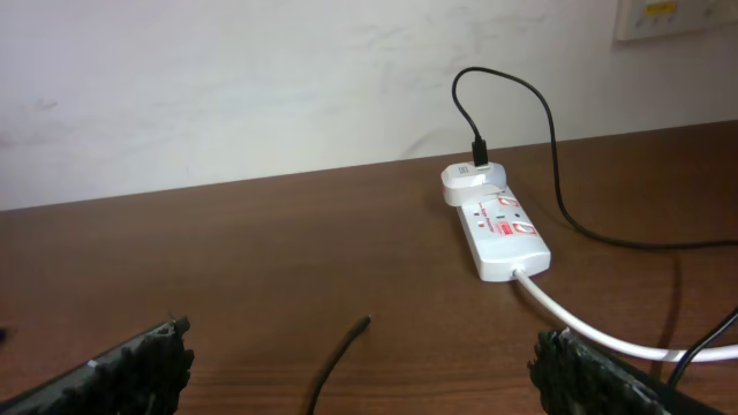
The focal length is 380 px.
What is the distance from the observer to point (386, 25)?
1.733 ft

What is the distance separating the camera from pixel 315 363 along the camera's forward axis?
0.301 meters

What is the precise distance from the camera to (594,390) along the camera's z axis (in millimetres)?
73

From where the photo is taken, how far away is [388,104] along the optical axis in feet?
1.905

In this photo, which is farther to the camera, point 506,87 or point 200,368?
point 506,87

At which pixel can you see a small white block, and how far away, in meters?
(468,179), 0.418 meters

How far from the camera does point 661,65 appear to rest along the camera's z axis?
0.536m

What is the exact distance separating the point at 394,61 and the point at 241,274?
1.204 feet

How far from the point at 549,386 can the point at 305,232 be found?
1.329 ft

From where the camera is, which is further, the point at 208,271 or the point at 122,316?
the point at 208,271

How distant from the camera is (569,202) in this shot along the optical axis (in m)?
0.445

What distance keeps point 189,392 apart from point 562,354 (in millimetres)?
301

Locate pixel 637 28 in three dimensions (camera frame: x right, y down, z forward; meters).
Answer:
(0.368, -0.243, 0.504)

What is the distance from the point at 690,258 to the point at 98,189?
84.8 cm

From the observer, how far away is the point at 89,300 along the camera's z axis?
41.8 centimetres

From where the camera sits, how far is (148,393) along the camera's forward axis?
0.080 meters

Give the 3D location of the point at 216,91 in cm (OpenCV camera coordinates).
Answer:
(-23.2, -17.9, 57.9)

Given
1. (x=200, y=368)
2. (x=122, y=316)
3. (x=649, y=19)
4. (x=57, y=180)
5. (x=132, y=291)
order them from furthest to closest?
1. (x=57, y=180)
2. (x=649, y=19)
3. (x=132, y=291)
4. (x=122, y=316)
5. (x=200, y=368)
